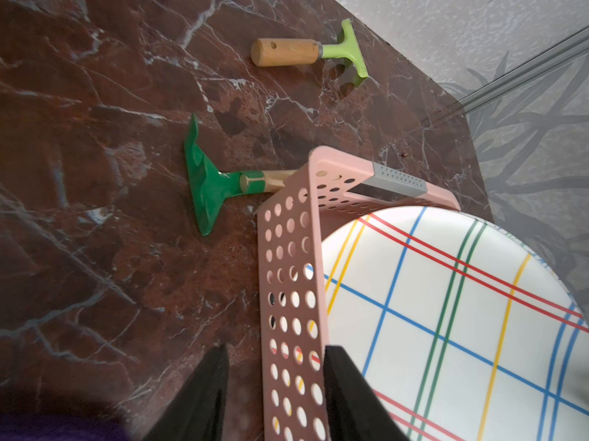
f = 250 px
point (125, 280) depth value: 145 mm
depth at the dark green scraper: 175 mm
camera depth of point (228, 149): 211 mm
